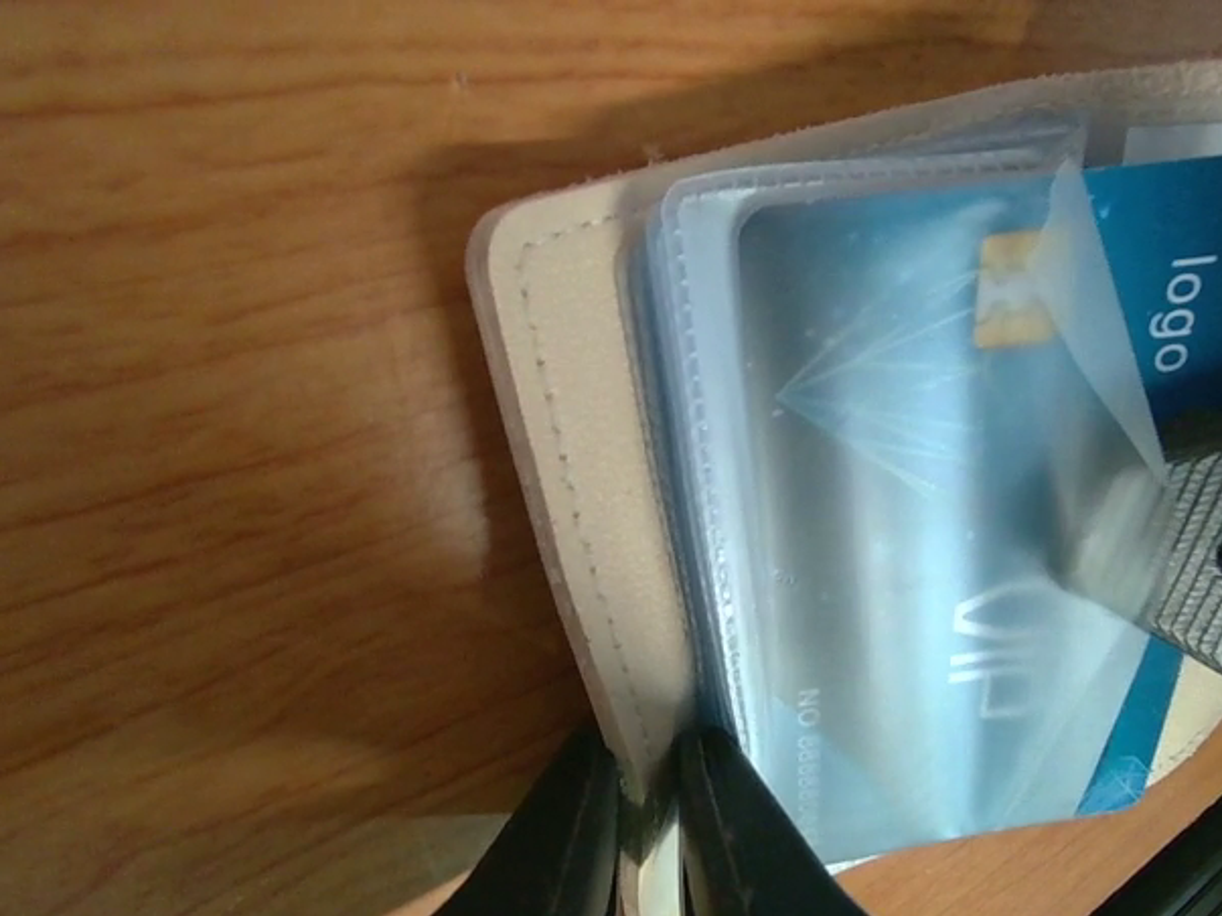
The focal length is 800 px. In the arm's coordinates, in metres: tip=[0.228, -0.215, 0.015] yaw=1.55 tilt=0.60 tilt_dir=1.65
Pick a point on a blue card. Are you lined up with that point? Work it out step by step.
Blue card: pixel (1190, 264)
Going straight down, the gripper lands at: (647, 779)
Error right in the picture ≈ 0.047 m
Error up in the picture ≈ 0.059 m
Picture right, in the arm's axes = (cos(yaw), sin(yaw)) = (cos(1.55), sin(1.55)) = (0.021, 1.000)
Picture up, in the arm's axes = (-sin(yaw), cos(yaw)) = (-1.000, 0.021)
Move = error right * picture right + error up * picture up = 0.047 * (0.021, 1.000) + 0.059 * (-1.000, 0.021) = (-0.058, 0.048) m
New position = tip + move = (0.228, -0.215) + (-0.058, 0.048) = (0.170, -0.167) m
Distance to move = sqrt((-0.058)^2 + 0.048^2) = 0.075 m
Lined up (within 0.02 m)? 0.075 >= 0.02, so no
